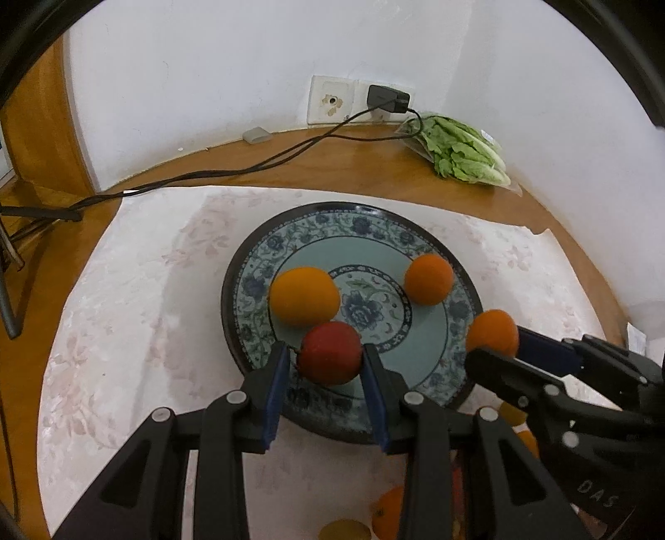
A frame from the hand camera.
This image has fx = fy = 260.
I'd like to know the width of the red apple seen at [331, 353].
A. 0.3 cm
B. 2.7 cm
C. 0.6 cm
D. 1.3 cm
B.
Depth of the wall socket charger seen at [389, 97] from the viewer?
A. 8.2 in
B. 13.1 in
B.
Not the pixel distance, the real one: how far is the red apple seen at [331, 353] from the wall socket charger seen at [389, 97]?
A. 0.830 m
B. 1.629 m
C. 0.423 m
C.
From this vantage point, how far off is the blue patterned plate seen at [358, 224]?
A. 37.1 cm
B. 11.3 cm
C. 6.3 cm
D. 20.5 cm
D.
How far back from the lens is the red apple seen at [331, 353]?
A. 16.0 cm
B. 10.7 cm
B.
